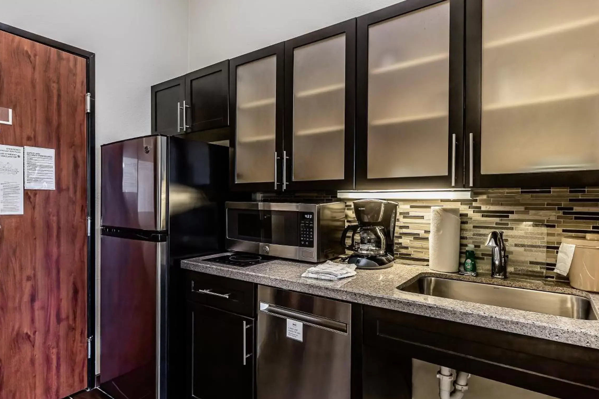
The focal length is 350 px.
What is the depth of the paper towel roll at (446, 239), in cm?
167.7
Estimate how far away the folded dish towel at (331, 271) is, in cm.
156.0
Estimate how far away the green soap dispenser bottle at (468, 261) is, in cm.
166.4
